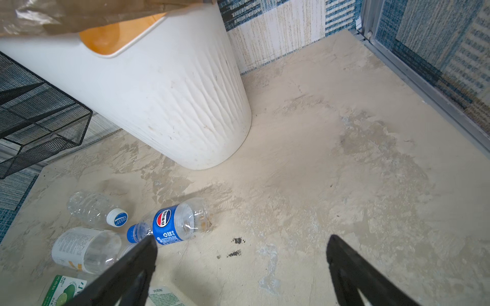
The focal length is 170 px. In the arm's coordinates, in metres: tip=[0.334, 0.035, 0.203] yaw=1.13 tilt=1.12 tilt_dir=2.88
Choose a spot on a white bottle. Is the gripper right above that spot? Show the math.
White bottle: at (90, 206)
Where the gripper would land: (290, 271)
Offset right in the picture ≈ -0.380 m
Offset up in the picture ≈ 0.103 m
Picture right, in the arm's axes = (cos(yaw), sin(yaw)) = (cos(1.13), sin(1.13)) = (0.427, 0.904)
Picture up, in the arm's axes = (-sin(yaw), cos(yaw)) = (-0.904, 0.427)
Move = offset right × picture right + offset up × picture up = -0.380 × (0.427, 0.904) + 0.103 × (-0.904, 0.427) = (-0.255, -0.300) m
Target = tip + move = (0.334, 0.035) + (-0.255, -0.300) = (0.079, -0.265) m
Distance to move = √((-0.255)² + (-0.300)²) = 0.394 m
Lined up (within 0.02 m)? 0.394 ≥ 0.02, so no
